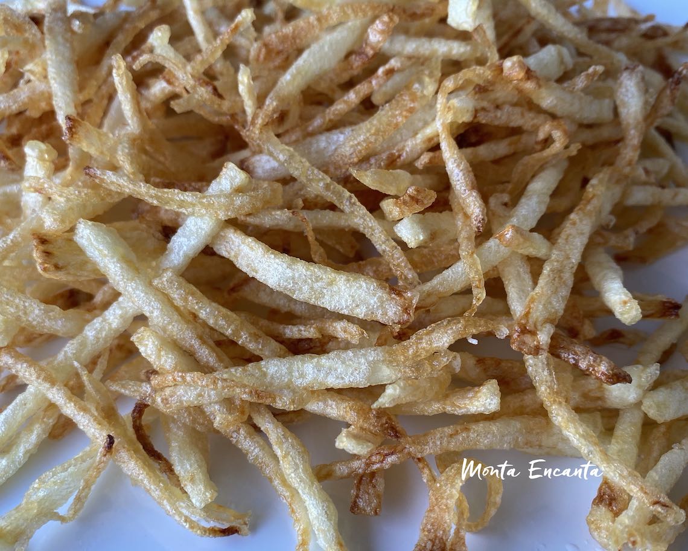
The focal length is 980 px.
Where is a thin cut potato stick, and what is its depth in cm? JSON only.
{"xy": [320, 280], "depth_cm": 18.8}
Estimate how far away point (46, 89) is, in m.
0.23
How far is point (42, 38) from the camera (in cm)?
22.6
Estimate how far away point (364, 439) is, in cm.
19.1
